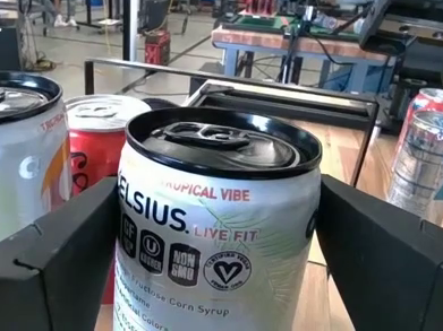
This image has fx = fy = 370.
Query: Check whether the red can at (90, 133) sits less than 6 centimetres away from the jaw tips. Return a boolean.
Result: False
